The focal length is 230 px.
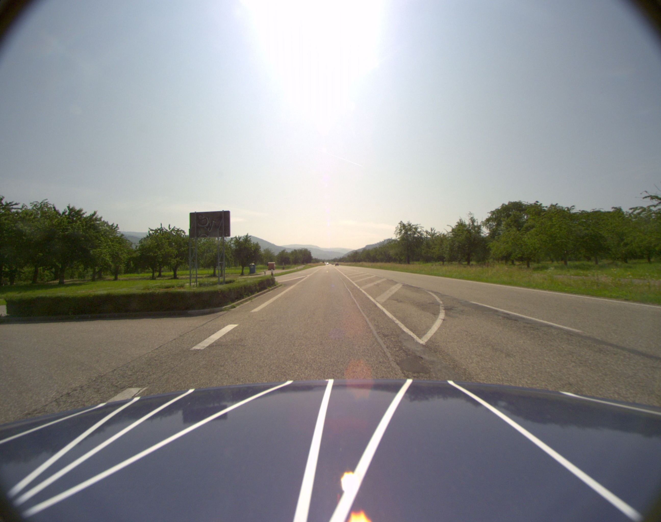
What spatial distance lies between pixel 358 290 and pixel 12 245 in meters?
32.1

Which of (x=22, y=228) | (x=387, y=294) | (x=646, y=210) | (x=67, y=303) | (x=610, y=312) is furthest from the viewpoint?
(x=22, y=228)

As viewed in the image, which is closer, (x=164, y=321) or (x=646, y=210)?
(x=164, y=321)

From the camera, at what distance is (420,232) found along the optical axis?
51.6 metres

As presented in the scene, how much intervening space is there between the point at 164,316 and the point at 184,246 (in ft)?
111

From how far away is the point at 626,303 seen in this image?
23.9 ft

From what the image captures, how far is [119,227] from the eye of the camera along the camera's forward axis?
3118 cm

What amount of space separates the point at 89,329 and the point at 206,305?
117 inches

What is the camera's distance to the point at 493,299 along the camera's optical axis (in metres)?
9.04

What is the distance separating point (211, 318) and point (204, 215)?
652cm

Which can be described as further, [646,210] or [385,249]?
[385,249]

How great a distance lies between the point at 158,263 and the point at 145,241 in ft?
22.1

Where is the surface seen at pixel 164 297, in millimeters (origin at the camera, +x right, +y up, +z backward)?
(-5408, -1078, -7495)

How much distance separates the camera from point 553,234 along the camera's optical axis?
70.6 feet

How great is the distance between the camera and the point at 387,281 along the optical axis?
18597 mm

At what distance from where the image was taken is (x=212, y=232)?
38.3 ft

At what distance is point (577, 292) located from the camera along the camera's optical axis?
31.1ft

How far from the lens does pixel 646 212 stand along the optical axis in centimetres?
1505

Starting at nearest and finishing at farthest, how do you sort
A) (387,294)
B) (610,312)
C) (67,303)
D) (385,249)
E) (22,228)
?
1. (610,312)
2. (67,303)
3. (387,294)
4. (22,228)
5. (385,249)

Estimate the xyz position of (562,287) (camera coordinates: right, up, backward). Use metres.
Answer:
(11.23, -1.15, -11.28)

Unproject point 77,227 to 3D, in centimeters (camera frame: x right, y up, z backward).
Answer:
(-2449, 348, -2236)

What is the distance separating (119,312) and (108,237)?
93.7ft
